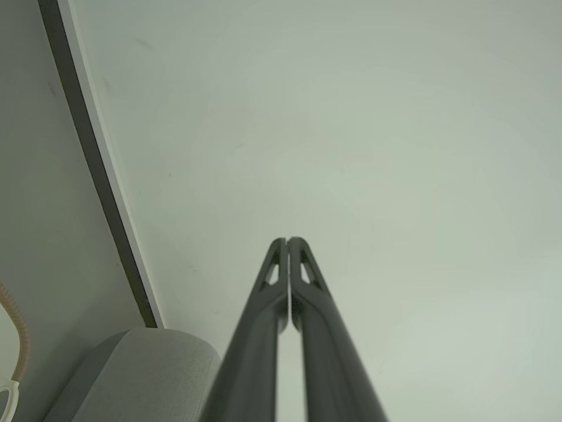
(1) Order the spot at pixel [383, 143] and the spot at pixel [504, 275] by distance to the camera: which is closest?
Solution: the spot at pixel [383, 143]
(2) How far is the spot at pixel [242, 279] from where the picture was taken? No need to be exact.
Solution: ~86cm
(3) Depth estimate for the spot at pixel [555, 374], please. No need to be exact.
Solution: ~104cm
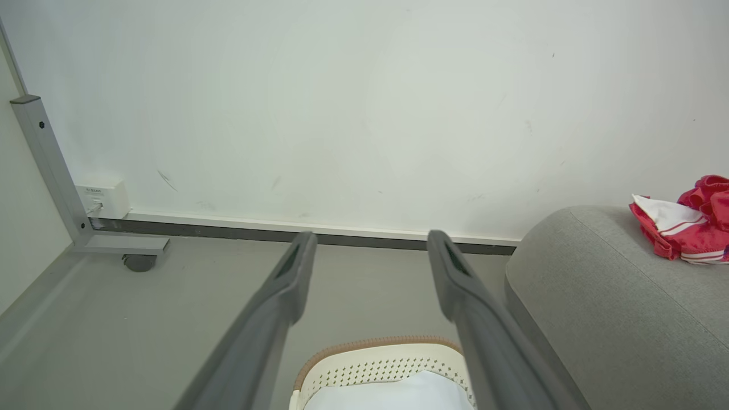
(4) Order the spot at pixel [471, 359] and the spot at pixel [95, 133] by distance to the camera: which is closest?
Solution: the spot at pixel [471, 359]
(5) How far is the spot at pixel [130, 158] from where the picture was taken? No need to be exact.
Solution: ~65cm
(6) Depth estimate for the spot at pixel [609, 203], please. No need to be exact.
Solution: ~90cm
